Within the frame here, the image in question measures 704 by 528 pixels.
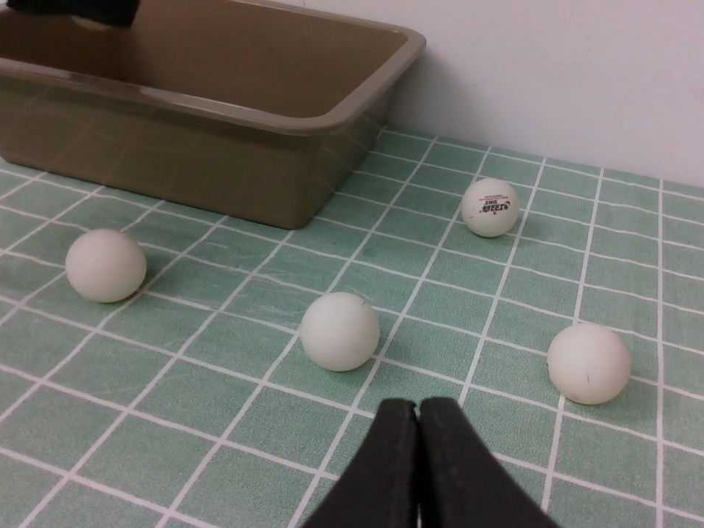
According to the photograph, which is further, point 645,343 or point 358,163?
point 358,163

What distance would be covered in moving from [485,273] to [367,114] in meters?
0.152

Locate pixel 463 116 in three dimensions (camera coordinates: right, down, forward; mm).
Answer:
(99, -131, 587)

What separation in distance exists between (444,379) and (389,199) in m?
0.192

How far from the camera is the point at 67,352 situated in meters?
0.350

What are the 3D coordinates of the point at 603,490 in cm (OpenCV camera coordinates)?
(11.2, 10.1, 29.0)

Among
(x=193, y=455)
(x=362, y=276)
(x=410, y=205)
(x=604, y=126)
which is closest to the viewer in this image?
(x=193, y=455)

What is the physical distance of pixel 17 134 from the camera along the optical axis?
0.482 meters

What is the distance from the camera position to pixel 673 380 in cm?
35.0

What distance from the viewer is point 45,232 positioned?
1.447 ft

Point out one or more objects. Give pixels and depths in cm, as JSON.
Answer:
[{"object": "plain ball", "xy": [588, 363], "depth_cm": 31.5}]

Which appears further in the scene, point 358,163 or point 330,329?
point 358,163

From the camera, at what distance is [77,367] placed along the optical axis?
34.2cm

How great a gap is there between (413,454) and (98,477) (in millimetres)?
235

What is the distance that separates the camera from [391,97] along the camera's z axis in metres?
0.561

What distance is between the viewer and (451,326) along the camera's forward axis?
38.0 centimetres

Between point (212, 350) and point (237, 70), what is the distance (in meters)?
0.329

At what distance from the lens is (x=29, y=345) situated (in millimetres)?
354
